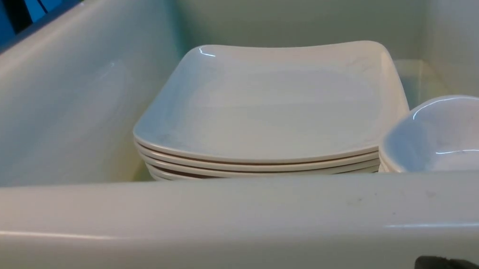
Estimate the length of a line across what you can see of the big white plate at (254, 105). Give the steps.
Physical span ≈ 23.0 cm
Opposite edges: (149, 107), (406, 100)
Apparent span = √((406 - 149)² + (107 - 100)²) = 257 px
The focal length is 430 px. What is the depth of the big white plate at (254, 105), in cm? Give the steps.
Distance = focal length · physical span / apparent span = 430 · 23.0 / 257 = 38.5 cm
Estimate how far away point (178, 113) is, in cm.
39.8
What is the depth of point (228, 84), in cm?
44.7
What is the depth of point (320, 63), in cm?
47.0
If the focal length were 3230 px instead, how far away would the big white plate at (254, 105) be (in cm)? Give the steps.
Distance = focal length · physical span / apparent span = 3230 · 23.0 / 257 = 289.1 cm
